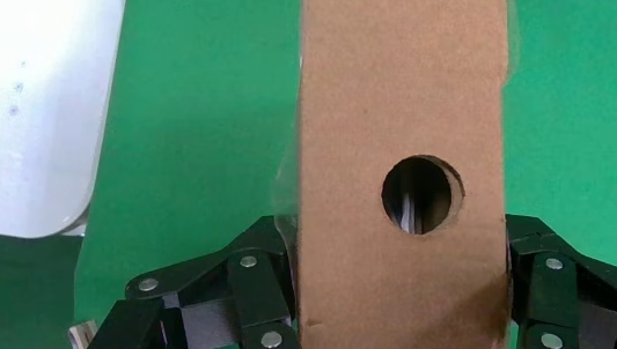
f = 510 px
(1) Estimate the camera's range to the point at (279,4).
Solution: The camera is 41.8 cm from the point at (279,4).
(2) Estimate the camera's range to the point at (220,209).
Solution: The camera is 40.1 cm from the point at (220,209).
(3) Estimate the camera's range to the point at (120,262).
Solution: The camera is 40.8 cm from the point at (120,262).
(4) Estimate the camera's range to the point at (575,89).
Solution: The camera is 37.3 cm from the point at (575,89).
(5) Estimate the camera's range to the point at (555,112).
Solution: The camera is 37.4 cm from the point at (555,112).
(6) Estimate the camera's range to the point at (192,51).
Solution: The camera is 42.4 cm from the point at (192,51).
